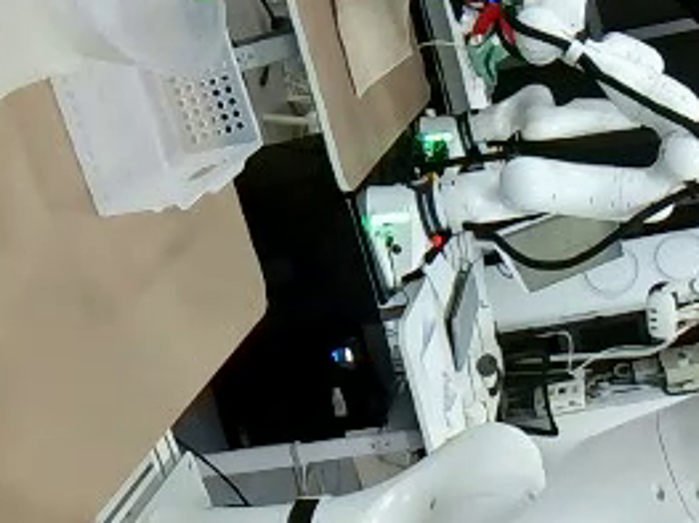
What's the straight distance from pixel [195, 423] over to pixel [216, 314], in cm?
Roughly 184.5 cm.
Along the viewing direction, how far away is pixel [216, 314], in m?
That's 0.890 m.
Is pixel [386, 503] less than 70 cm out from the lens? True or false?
False.
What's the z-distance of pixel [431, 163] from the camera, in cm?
Looks like 258.5 cm.
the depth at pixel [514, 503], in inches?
Estimated at 31.2 in.
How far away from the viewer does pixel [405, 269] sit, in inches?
Depth: 79.9 in.
